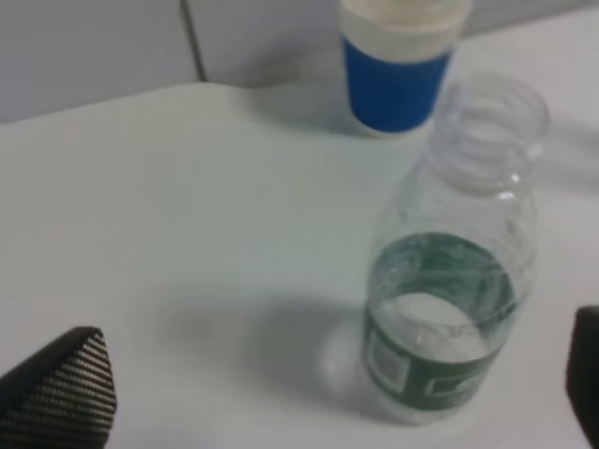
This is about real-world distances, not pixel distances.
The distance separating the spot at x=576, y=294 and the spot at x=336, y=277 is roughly 125mm.
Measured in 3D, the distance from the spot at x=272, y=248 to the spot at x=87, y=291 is 101mm.
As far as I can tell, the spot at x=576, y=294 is 302mm from the camera.
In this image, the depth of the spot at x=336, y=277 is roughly 308mm.
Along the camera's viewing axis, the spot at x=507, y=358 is 277mm out.
